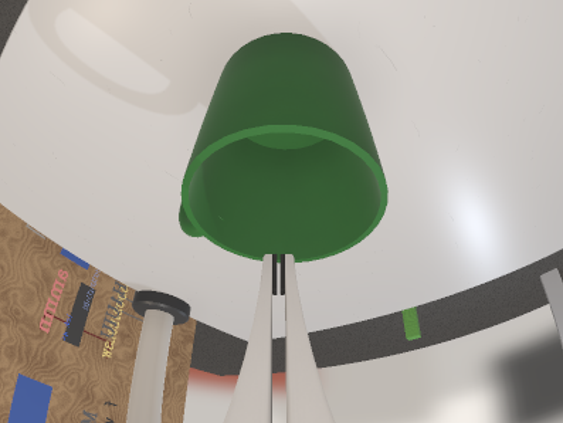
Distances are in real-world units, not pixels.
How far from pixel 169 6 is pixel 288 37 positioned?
67 mm

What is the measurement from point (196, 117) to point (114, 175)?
0.099m

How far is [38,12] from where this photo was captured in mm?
123

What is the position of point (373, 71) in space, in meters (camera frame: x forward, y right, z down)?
(0.165, 0.054, -0.080)

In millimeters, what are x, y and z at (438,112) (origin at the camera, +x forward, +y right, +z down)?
(183, 105, -64)

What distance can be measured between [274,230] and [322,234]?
0.084 ft

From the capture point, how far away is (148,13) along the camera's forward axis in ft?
0.447

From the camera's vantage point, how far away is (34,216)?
0.287 metres

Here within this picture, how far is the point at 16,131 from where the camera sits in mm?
193

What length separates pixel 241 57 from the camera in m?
0.141

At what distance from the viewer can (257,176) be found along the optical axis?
0.609 feet

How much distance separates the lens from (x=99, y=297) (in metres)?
0.526

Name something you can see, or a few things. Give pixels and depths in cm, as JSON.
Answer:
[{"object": "mug", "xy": [284, 171], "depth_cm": 19.4}]

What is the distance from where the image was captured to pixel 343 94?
11.9cm
